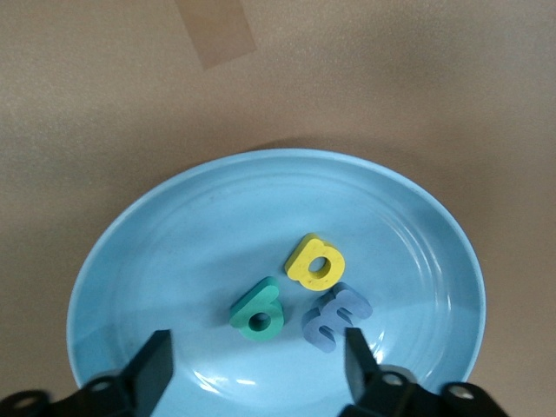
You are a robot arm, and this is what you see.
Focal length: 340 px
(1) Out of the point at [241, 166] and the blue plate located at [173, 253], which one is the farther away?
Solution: The blue plate located at [173, 253] is the more distant one.
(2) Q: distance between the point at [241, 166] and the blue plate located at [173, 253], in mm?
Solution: approx 58mm
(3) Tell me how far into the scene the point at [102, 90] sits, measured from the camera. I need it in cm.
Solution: The camera is 13.7cm from the point at [102, 90].
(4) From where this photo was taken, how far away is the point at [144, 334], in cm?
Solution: It's about 17.2cm away.
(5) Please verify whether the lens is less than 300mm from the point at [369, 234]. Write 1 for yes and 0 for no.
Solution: 1
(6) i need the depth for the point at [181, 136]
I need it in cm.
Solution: Maybe 14.6cm.
